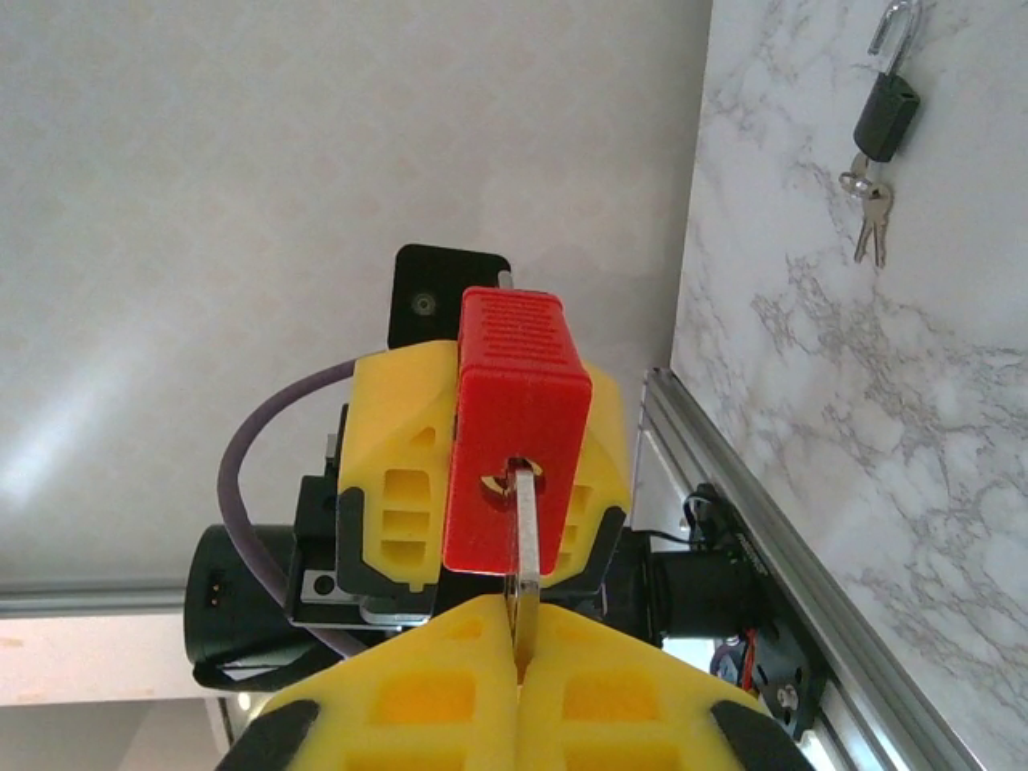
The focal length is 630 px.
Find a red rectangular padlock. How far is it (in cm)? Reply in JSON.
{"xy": [522, 381], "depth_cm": 9.7}
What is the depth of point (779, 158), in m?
0.403
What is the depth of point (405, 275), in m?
0.216
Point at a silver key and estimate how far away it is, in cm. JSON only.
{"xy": [879, 193], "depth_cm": 30.0}
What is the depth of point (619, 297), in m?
0.685
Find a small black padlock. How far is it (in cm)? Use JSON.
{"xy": [890, 108], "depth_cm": 27.8}
